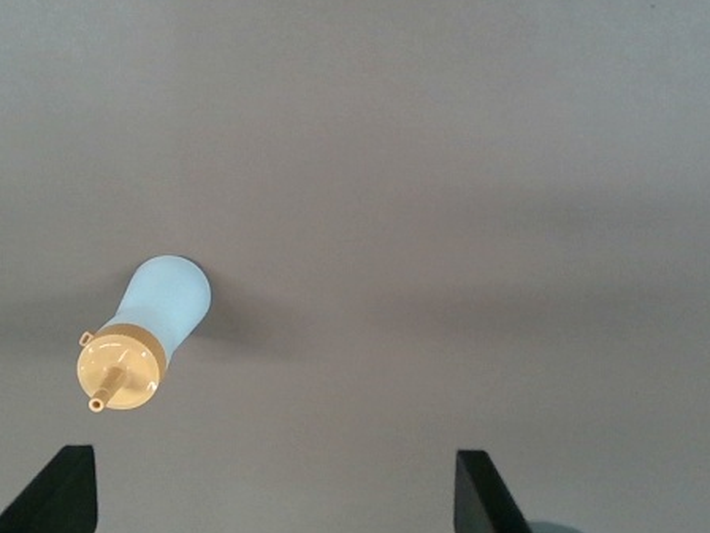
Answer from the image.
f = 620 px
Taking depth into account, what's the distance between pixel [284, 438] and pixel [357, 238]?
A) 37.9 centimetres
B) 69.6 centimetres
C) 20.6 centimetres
C
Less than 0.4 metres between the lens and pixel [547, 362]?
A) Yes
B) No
B
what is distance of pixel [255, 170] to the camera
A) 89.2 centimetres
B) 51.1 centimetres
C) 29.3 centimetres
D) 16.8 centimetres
B
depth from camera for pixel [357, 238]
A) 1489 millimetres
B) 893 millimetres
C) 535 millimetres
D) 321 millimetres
C
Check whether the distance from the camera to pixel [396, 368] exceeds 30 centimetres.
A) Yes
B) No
A
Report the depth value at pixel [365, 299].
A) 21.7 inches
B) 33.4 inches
A
